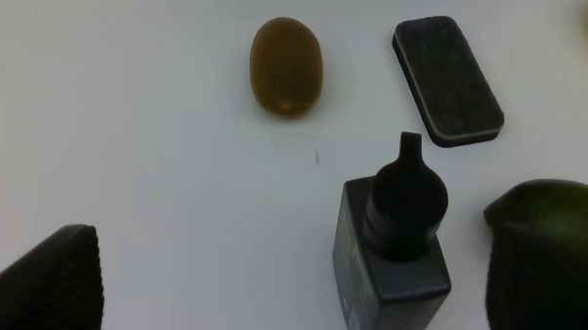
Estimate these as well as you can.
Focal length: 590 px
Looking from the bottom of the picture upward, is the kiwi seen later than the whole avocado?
Yes.
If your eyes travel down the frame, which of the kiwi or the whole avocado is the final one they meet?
The whole avocado.
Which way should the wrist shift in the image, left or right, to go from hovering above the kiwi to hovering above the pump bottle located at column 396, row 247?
Right.
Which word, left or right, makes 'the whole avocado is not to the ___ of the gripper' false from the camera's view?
Right.
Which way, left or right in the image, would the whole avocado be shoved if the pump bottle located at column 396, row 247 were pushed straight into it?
Right.
